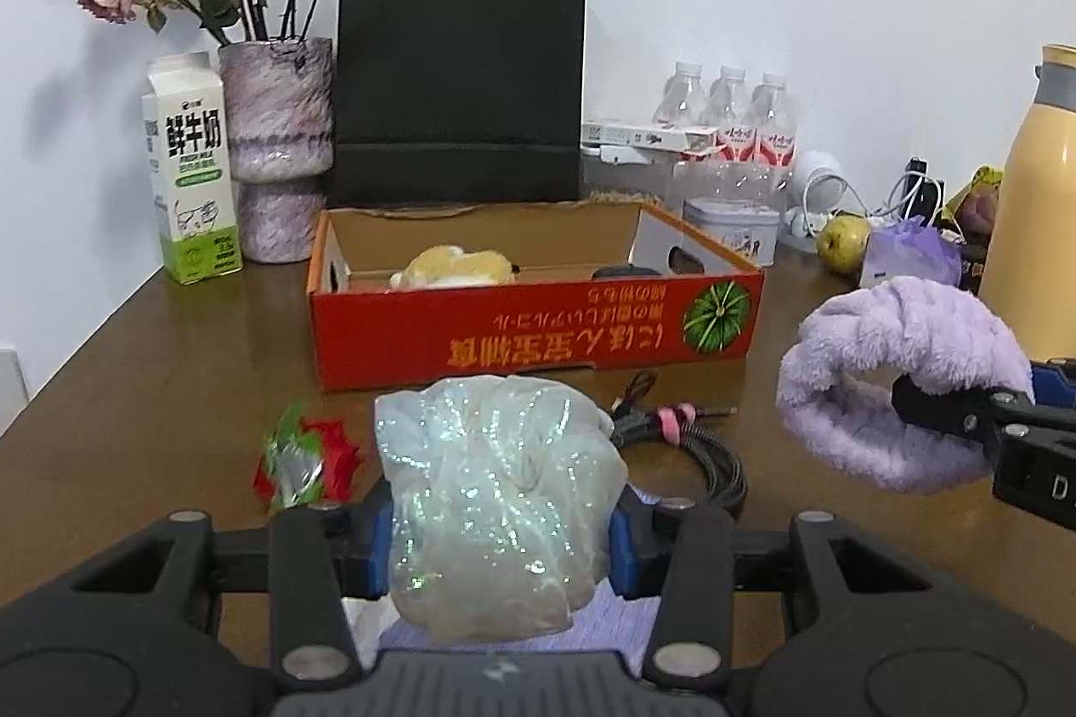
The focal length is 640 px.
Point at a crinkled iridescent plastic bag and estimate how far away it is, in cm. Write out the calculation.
Position in the image: (508, 474)
Endpoints: (395, 518), (618, 496)
Size in the image = √((618 - 395)² + (518 - 496)²) = 224 px
Physical size ≈ 4.5 cm
Depth = focal length · physical size / size in the image = 640 · 4.5 / 224 = 12.9 cm
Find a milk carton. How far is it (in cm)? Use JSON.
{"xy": [183, 110], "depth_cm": 54.2}
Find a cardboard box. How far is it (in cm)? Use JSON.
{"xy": [376, 335], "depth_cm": 40.2}
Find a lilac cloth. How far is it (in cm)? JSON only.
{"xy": [933, 332], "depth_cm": 16.3}
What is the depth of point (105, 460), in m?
0.33
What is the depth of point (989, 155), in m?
0.82
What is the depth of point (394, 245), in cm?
61.4
